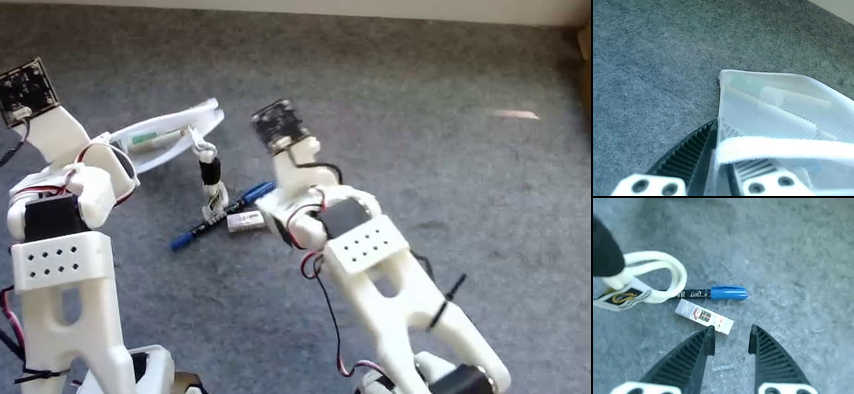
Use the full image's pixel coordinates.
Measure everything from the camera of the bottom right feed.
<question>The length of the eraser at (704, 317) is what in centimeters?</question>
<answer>Roughly 6.1 cm.</answer>
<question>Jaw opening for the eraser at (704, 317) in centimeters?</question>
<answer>About 1.6 cm across.</answer>
